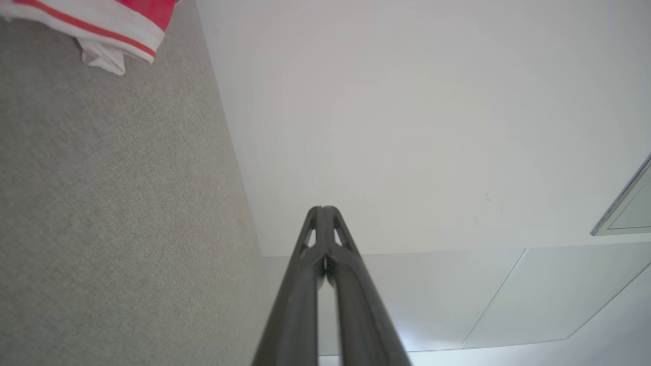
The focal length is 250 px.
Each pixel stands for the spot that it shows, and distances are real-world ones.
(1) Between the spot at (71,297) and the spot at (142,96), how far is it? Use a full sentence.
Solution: The Euclidean distance from the spot at (142,96) to the spot at (71,297) measures 0.149 m.
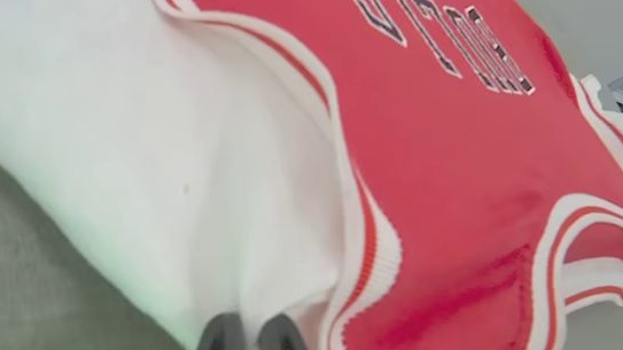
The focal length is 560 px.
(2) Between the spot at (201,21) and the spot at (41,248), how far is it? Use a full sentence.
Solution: The Euclidean distance from the spot at (41,248) to the spot at (201,21) measures 0.075 m.
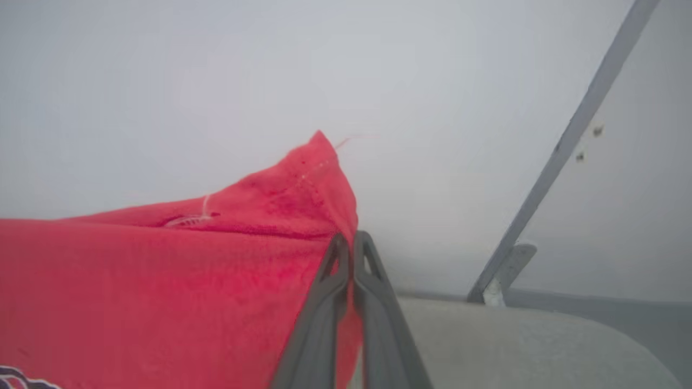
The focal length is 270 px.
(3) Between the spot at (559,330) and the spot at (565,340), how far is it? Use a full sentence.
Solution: The Euclidean distance from the spot at (565,340) to the spot at (559,330) measures 0.011 m.
